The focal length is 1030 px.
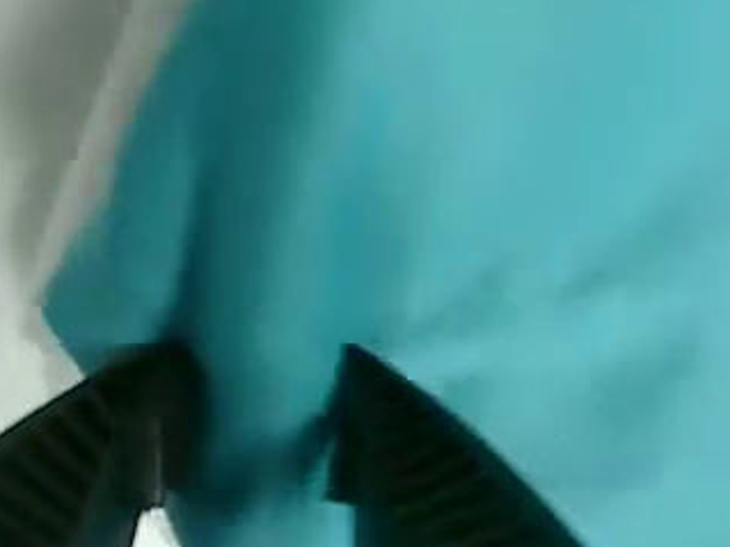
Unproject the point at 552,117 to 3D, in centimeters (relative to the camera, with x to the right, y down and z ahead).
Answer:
(2.6, -2.2, 14.6)

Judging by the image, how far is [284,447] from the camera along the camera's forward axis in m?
0.134

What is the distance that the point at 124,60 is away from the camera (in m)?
0.139

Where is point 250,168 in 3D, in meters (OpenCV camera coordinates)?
(-0.014, -0.013, 0.125)

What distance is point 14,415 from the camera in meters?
0.157

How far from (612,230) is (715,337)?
0.027 metres

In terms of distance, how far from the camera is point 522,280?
155 mm

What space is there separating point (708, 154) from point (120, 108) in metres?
0.085

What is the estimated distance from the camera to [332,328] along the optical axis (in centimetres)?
13.6

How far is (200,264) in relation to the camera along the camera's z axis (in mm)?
130

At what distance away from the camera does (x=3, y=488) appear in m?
0.101

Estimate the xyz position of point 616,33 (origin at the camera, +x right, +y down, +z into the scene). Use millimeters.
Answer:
(34, -33, 144)

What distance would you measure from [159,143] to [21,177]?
0.096 ft

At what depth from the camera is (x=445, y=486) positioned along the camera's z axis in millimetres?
107

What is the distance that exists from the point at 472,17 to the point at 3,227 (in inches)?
2.86

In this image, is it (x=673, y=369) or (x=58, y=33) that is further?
(x=673, y=369)

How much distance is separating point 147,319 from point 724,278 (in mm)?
89

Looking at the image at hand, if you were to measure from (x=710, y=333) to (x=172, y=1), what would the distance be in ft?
0.319

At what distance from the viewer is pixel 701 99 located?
15.3 centimetres

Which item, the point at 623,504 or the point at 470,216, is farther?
the point at 623,504
